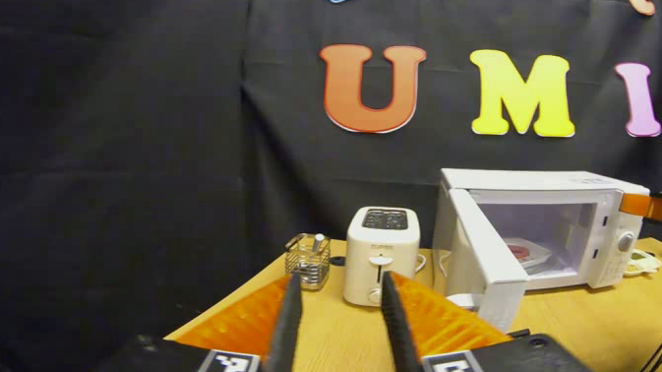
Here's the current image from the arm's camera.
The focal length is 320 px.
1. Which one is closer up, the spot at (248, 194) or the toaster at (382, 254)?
the toaster at (382, 254)
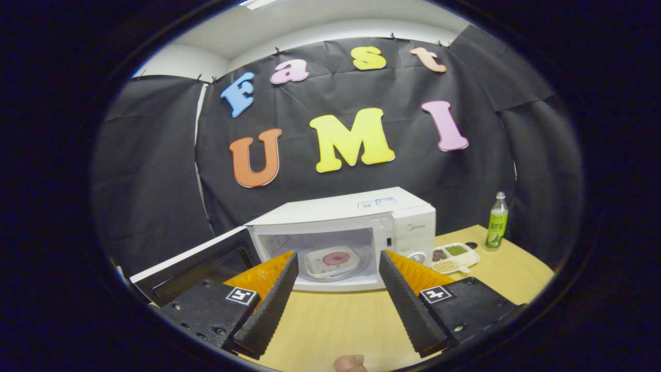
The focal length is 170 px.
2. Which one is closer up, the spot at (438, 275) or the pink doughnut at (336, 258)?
the spot at (438, 275)
